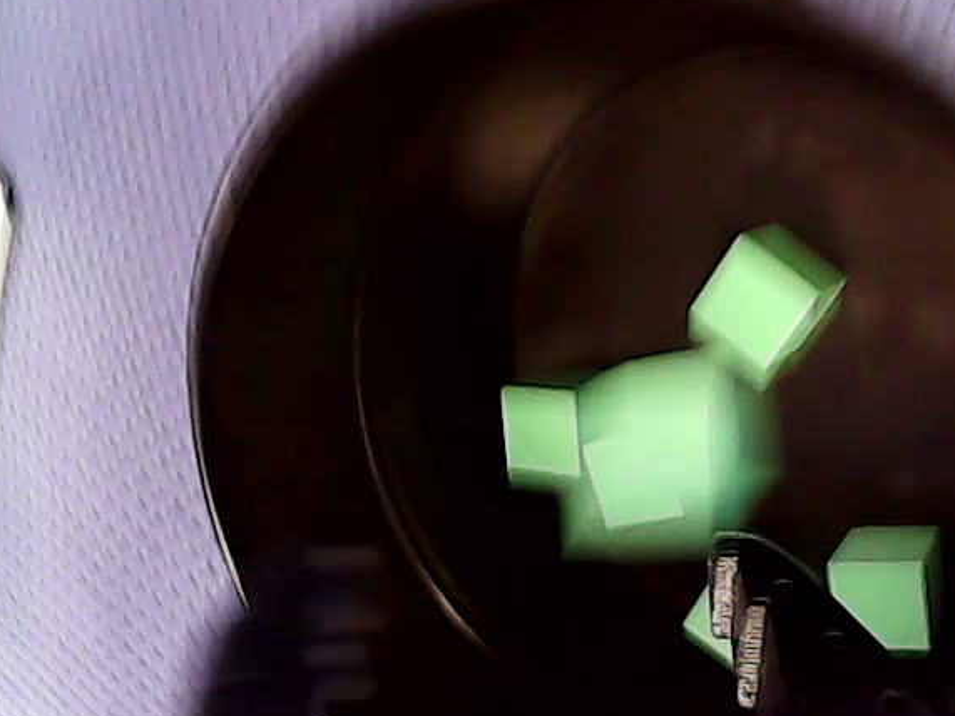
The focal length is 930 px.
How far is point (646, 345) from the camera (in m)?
0.219
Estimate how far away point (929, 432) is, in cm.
19.1
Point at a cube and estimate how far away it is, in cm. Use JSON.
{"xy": [768, 298], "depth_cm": 18.9}
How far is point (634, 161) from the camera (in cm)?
21.2
